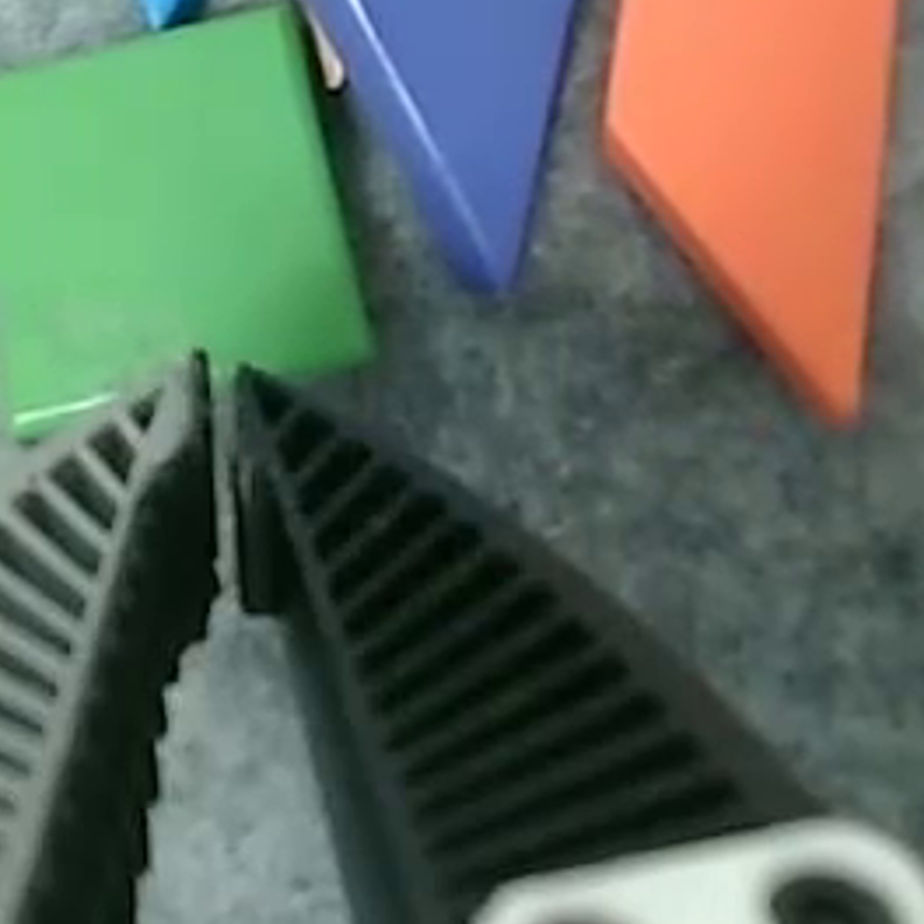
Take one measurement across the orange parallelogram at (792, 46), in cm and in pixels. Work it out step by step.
True span ≈ 2.5 cm
Endpoints: (615, 28), (893, 57)
Apparent span = √((893 - 615)² + (57 - 28)²) = 280 px
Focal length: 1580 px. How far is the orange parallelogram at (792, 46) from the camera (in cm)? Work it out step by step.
Depth = focal length × true span / apparent span = 1580 × 2.5 / 280 = 14.1 cm
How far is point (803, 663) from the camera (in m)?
0.142
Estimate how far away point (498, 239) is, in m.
0.139
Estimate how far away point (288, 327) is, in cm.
13.8
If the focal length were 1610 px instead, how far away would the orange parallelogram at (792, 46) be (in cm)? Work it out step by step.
Depth = focal length × true span / apparent span = 1610 × 2.5 / 280 = 14.4 cm
